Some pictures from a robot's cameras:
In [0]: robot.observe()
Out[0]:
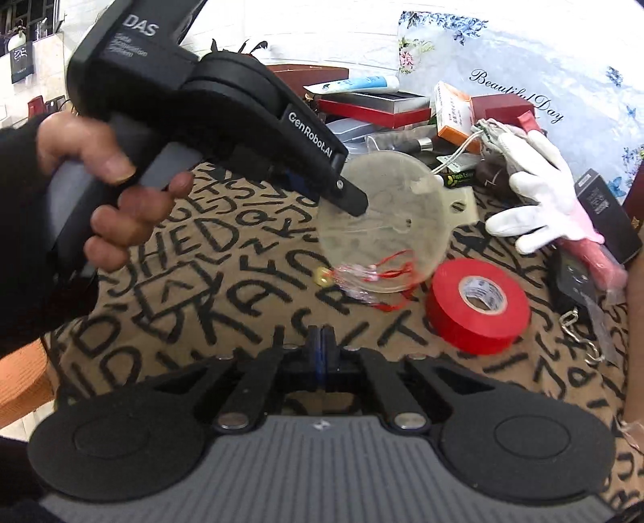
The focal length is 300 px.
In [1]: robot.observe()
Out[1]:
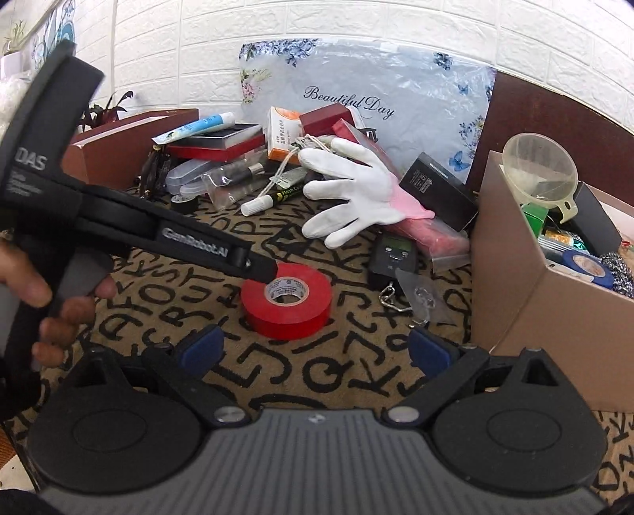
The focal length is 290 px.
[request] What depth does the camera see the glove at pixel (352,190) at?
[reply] I'd estimate 29.9 centimetres.
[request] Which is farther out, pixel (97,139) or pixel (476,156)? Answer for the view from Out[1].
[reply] That would be pixel (476,156).
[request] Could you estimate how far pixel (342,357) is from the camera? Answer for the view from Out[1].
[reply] That's 20.3 centimetres.
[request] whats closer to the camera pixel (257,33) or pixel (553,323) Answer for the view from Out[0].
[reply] Pixel (553,323), it seems.
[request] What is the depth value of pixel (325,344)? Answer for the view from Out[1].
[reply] Depth: 21.3 centimetres.
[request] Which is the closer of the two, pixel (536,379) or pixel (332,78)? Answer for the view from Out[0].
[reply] Pixel (536,379), it seems.
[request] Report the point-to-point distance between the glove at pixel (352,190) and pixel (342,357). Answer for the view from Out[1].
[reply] It's about 17.2 centimetres.
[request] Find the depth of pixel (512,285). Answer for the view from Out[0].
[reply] It's roughly 18.3 centimetres from the lens.
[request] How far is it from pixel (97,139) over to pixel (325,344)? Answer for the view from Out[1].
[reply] Straight line: 44.3 centimetres.
